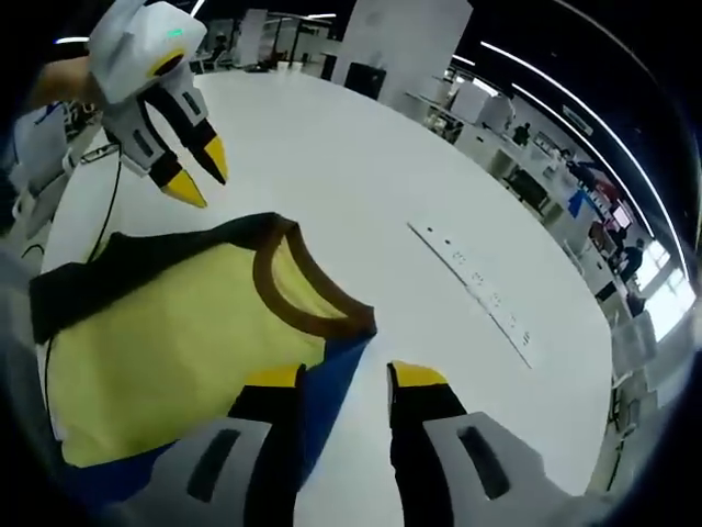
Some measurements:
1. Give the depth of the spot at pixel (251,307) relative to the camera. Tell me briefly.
Roughly 19.1 cm from the viewpoint.
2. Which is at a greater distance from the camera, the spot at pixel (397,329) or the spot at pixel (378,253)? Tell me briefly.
The spot at pixel (378,253) is the farther one.
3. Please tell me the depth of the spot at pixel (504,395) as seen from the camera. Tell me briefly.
It's about 19.5 cm away.
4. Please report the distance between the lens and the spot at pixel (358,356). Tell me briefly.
Roughly 18.9 cm from the viewpoint.
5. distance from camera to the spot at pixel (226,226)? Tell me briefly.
21.7 cm or so.
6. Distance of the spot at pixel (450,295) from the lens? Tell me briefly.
Approximately 26.7 cm.
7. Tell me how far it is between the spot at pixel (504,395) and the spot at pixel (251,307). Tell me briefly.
Just about 29.4 cm.
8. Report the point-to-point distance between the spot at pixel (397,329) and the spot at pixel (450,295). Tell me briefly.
Around 9.4 cm.
